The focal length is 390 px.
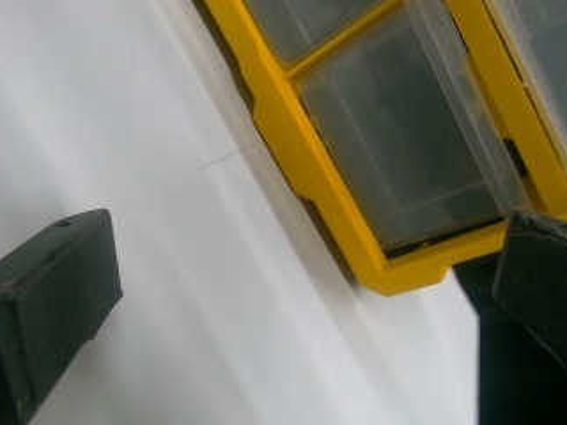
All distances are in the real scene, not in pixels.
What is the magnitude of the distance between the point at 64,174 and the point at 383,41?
151 millimetres

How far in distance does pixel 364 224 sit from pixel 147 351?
0.460 feet

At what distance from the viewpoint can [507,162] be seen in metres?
0.174

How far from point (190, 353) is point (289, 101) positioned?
0.135 metres

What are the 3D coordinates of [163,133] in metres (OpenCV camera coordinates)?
(-0.049, -0.033, 0.158)

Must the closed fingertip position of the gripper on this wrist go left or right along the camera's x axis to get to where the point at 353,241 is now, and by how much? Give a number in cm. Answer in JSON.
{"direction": "right", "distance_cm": 3.3}

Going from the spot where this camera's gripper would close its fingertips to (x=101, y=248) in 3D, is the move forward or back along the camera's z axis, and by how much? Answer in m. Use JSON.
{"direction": "back", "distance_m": 0.030}

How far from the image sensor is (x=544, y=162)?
0.169 meters

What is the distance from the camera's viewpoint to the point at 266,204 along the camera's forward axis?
19.7 cm

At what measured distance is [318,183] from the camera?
0.211 meters

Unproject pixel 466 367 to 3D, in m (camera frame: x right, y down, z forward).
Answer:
(0.162, 0.137, 0.342)

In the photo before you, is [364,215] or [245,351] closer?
[245,351]

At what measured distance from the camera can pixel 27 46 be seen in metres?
0.122

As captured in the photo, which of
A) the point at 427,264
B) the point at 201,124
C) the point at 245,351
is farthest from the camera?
the point at 427,264

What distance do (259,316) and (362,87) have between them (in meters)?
0.124

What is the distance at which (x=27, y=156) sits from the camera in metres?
0.109

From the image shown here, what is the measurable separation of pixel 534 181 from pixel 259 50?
0.480 feet

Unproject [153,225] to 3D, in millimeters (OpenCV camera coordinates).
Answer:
(-46, 5, 136)

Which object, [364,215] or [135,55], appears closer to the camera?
[135,55]

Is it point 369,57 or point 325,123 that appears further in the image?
point 325,123

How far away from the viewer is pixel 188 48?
0.640 feet

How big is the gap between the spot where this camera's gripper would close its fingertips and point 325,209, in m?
0.106

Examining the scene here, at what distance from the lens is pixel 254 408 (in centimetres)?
14.1

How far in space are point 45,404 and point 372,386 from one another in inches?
6.67

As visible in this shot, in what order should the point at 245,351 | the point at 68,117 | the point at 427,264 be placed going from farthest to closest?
the point at 427,264 > the point at 245,351 > the point at 68,117

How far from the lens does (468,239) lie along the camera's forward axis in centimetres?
19.6

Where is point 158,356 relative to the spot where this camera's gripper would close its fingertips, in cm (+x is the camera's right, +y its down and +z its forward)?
(-4.5, 3.9, 0.6)
